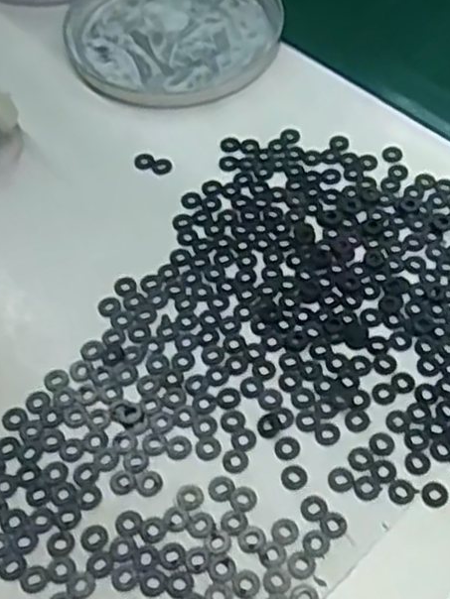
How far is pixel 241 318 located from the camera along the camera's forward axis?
0.345 metres

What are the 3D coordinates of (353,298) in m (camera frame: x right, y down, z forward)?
(0.062, 0.000, 0.345)

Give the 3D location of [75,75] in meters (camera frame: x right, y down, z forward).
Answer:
(-0.087, -0.131, 0.453)

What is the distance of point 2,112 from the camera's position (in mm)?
408

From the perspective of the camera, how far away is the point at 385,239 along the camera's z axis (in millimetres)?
364

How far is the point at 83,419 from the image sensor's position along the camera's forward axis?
12.60 inches

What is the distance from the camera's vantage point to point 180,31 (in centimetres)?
47.4

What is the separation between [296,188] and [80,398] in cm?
15.8

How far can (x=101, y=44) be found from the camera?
1.543ft

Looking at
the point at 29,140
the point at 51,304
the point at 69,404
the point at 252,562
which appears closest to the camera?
the point at 252,562

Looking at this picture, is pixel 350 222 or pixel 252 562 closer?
pixel 252 562

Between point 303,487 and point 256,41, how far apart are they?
0.290m

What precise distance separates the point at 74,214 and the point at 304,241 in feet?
0.401

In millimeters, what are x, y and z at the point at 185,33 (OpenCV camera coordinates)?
(-23, -164, 471)

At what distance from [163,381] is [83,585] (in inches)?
3.64

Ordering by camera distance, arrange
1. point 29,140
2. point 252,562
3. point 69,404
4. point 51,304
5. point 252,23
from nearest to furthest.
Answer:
1. point 252,562
2. point 69,404
3. point 51,304
4. point 29,140
5. point 252,23

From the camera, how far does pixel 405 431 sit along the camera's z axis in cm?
30.4

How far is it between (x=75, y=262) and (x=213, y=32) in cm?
19.0

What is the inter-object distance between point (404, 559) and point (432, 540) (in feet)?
0.046

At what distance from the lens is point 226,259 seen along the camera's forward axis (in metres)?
0.367

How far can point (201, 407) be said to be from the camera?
31.9 centimetres

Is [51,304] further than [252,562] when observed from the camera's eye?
Yes

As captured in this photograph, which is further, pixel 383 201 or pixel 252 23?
pixel 252 23
